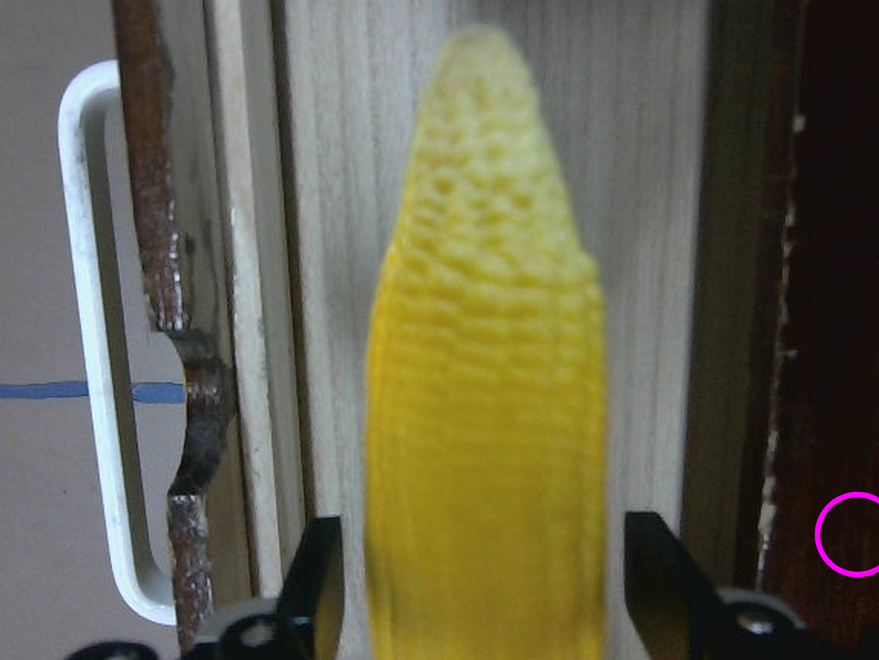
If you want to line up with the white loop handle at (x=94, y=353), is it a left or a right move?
Left!

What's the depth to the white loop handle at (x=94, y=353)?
202 mm, roughly.

